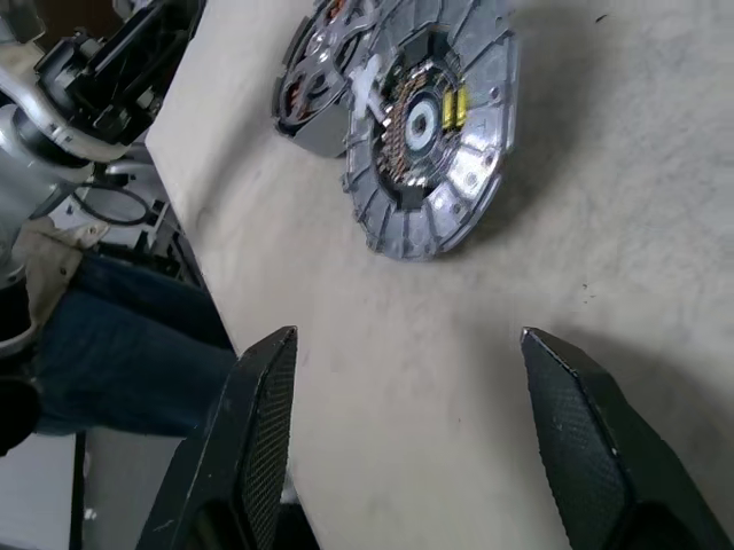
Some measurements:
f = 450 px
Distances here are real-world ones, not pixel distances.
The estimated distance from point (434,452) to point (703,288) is 3.1 inches.
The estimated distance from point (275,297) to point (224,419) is 6.2 inches.
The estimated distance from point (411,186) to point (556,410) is 3.1 inches.
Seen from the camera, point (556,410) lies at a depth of 3.3 inches.
